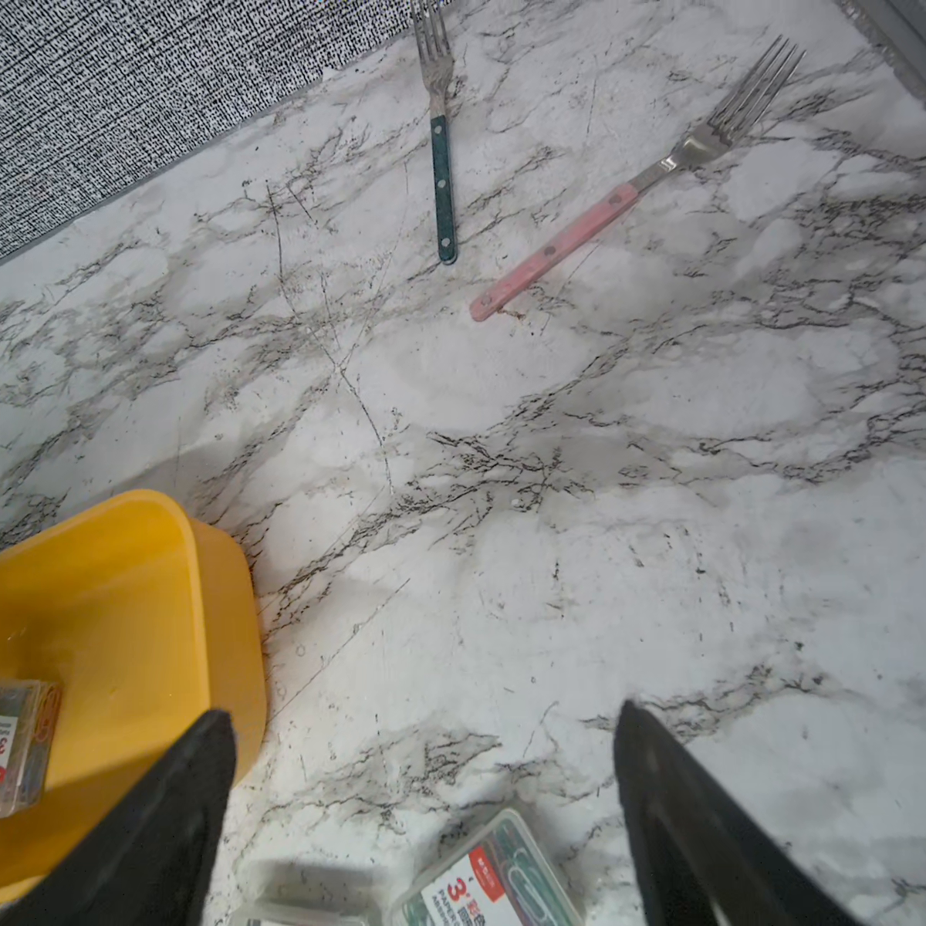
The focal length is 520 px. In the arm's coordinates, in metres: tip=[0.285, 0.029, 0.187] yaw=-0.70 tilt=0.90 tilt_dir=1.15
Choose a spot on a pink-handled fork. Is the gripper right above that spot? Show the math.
Pink-handled fork: pixel (739, 110)
Going straight down, the gripper lands at: (547, 706)
Gap right in the image ≈ 0.142 m
Gap up in the image ≈ 0.311 m
Image right, in the arm's axes = (cos(yaw), sin(yaw)) = (cos(-0.70), sin(-0.70)) = (0.765, -0.644)
Image up, in the arm's axes = (-sin(yaw), cos(yaw)) = (0.644, 0.765)
Move = gap right × image right + gap up × image up = 0.142 × (0.765, -0.644) + 0.311 × (0.644, 0.765) = (0.309, 0.146) m
Target = tip + move = (0.285, 0.029) + (0.309, 0.146) = (0.594, 0.175) m
Length of the move = √(0.309² + 0.146²) = 0.342 m
Lined up (within 0.02 m)? 0.342 ≥ 0.02, so no
